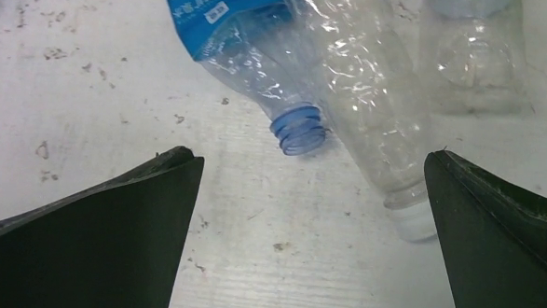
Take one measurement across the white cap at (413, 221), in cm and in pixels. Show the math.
Real size ≈ 2.1 cm
Edge pixels: (409, 207), (419, 239)
Size in pixels = √((419 − 409)² + (239 − 207)²) = 34 px
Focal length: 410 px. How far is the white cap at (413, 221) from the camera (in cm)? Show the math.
Distance = focal length × real size ÷ size in pixels = 410 × 2.1 ÷ 34 = 25.3 cm
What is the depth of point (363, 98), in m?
0.24
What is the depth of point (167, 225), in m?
0.12
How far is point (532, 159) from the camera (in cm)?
24.9
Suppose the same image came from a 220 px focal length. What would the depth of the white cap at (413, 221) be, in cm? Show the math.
Distance = focal length × real size ÷ size in pixels = 220 × 2.1 ÷ 34 = 13.6 cm
